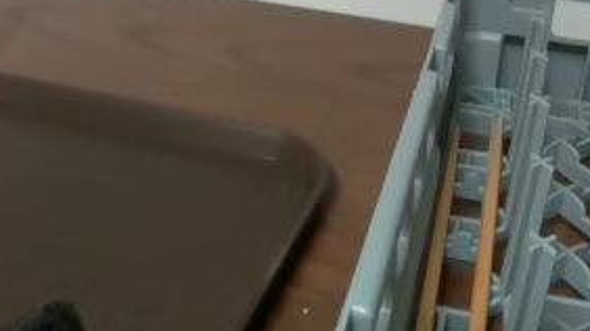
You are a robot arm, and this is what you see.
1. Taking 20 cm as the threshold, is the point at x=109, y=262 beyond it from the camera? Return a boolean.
true
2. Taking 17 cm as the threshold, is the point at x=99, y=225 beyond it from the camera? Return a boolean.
true
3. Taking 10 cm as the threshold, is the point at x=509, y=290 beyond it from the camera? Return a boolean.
true
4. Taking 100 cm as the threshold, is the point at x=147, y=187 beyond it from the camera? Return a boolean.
false
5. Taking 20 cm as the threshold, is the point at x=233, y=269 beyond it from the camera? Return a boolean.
true
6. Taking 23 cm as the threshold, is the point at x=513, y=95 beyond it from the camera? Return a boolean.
true
